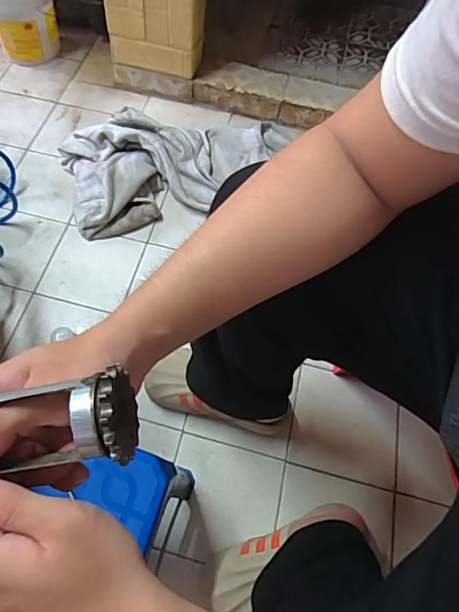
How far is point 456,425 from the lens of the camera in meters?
0.374

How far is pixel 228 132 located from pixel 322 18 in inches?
27.35

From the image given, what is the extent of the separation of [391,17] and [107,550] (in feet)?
6.074

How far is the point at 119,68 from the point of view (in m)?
1.284

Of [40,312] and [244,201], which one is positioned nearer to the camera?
[244,201]

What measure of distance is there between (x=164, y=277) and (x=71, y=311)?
2.309ft

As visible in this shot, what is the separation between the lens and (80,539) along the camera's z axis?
9.69 inches

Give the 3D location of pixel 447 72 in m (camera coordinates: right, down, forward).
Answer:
(0.115, -0.126, 0.253)

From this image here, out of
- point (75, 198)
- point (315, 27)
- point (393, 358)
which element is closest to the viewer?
point (393, 358)

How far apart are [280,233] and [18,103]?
4.110 feet

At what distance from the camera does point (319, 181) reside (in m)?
0.343

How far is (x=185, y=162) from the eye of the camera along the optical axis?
1.131 m

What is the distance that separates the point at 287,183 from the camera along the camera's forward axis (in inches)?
13.62

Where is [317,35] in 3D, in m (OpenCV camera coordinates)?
(0.278, -0.887, 1.486)

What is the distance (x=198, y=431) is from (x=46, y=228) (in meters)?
0.611

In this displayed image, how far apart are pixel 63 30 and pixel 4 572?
1.636 metres

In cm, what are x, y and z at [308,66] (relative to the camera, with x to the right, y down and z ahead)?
(23.2, -72.8, 137.8)

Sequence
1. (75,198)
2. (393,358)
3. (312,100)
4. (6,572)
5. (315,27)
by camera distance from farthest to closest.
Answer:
(315,27), (312,100), (75,198), (393,358), (6,572)

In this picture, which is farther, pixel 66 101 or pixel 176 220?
pixel 66 101

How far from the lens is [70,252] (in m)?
1.043

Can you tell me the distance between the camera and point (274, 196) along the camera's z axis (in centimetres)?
34.5

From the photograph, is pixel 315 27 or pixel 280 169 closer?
pixel 280 169

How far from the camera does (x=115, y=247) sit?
1.059 m
